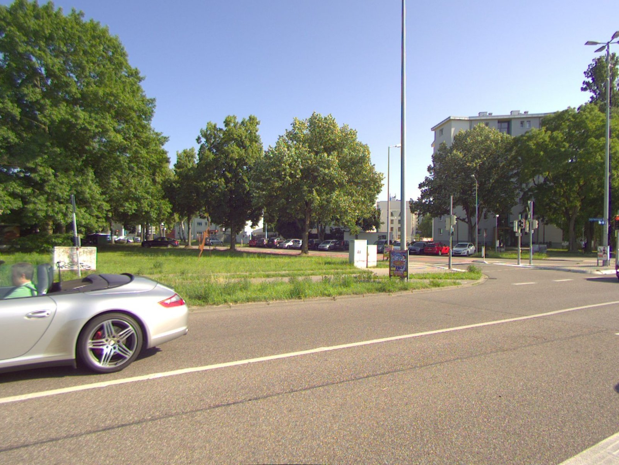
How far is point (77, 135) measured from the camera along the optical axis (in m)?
30.0

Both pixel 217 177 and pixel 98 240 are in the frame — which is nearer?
pixel 217 177

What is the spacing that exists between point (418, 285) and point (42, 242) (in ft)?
107

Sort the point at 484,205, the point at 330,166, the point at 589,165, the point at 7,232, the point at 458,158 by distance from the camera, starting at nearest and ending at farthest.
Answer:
1. the point at 330,166
2. the point at 7,232
3. the point at 589,165
4. the point at 458,158
5. the point at 484,205

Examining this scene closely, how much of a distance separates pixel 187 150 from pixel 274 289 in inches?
1604

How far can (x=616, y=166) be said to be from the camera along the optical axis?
41.1 meters

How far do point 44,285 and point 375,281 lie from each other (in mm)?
10404

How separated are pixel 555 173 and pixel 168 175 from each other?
4926cm

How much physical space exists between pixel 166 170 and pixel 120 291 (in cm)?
5214

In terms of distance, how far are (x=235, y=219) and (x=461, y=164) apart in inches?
1280

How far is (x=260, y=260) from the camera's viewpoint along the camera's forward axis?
72.7ft

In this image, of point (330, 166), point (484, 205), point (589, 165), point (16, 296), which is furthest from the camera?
point (484, 205)

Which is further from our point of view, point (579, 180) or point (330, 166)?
point (579, 180)

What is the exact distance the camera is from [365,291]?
434 inches

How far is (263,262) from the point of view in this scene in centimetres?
2094

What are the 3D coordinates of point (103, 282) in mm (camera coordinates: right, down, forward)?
(-2593, 602, 4659)

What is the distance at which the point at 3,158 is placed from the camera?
93.6ft

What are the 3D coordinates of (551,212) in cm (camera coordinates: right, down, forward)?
(3195, -253, 5213)

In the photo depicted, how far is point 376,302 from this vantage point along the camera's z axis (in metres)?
9.43

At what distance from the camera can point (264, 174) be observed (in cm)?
2869

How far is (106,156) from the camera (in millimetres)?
37033

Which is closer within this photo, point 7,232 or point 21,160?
point 21,160

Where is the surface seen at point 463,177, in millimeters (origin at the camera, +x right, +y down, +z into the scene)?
(21071, -7217, 53579)
